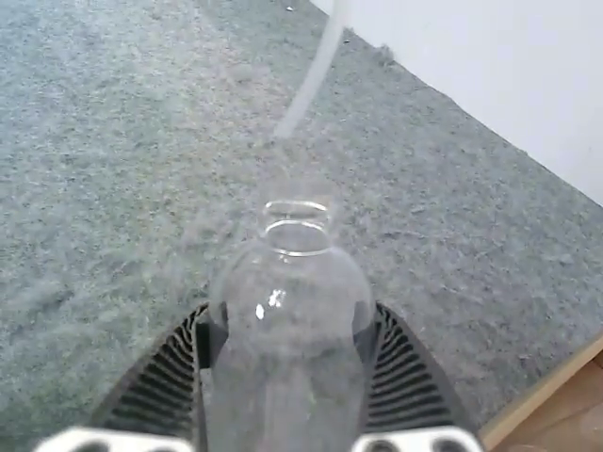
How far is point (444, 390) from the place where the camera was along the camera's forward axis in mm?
88

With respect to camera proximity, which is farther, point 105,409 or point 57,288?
point 57,288

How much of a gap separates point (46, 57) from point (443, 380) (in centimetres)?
40.4

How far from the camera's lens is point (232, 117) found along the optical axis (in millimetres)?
359

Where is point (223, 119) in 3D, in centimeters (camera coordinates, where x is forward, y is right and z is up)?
(35.5, -7.2, 8.9)

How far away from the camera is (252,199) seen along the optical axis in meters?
0.306

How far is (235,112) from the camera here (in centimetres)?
36.4

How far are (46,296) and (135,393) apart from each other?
0.619 feet

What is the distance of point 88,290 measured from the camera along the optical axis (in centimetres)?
24.2

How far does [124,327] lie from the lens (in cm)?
23.4

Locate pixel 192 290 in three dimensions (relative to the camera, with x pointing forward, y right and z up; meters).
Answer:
(0.255, -0.070, -0.038)

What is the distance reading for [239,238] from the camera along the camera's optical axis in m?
0.282

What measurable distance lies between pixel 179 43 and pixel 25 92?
141 millimetres

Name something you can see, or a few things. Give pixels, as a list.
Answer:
- uncapped bottle [287, 312]

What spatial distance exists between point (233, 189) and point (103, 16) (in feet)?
0.812

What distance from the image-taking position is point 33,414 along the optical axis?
0.660 feet

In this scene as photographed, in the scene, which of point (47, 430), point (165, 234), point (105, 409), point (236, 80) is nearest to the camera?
point (105, 409)
